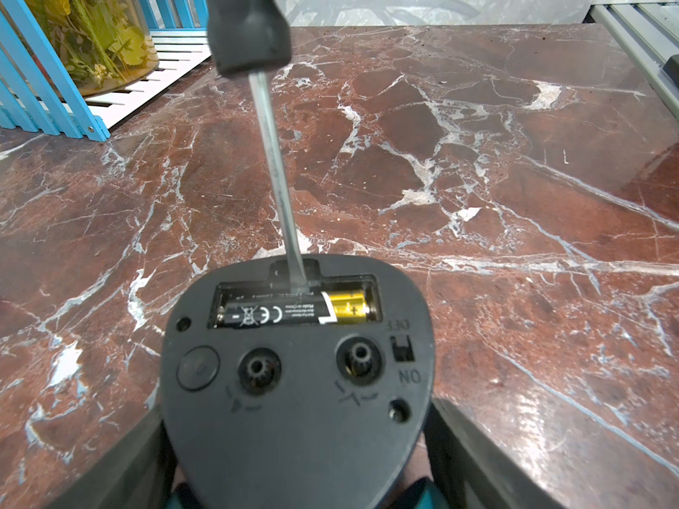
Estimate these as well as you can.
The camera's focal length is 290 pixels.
Q1. How far is the battery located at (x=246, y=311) from where the fingertips are? (Unit: millimeters)
A1. Around 37 mm, I'd say.

